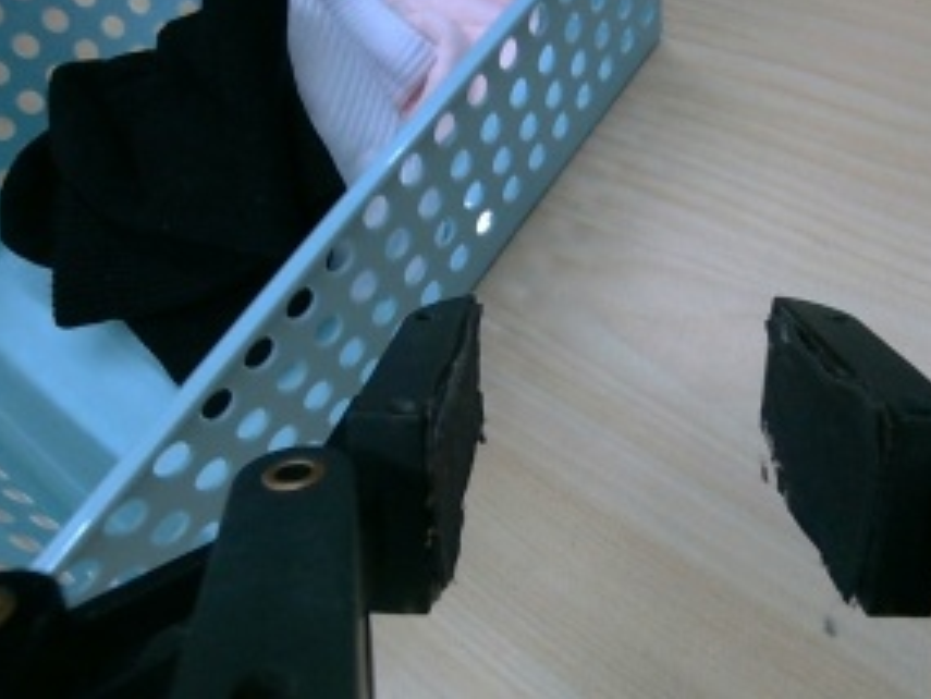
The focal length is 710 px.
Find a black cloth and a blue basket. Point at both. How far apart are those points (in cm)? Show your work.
Black cloth: at (174, 184), depth ~ 26.0 cm
Blue basket: at (70, 458), depth ~ 24.5 cm
Difference in the image plane ~ 10.2 cm
Depth difference = 26.0 - 24.5 = 1.5 cm
Total distance = sqrt(difference in the image plane**2 + depth difference**2) = sqrt(10.2**2 + 1.5**2) = 10.3 cm
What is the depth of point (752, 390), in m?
0.21
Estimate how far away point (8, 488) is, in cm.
21.8
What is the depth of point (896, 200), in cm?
23.6
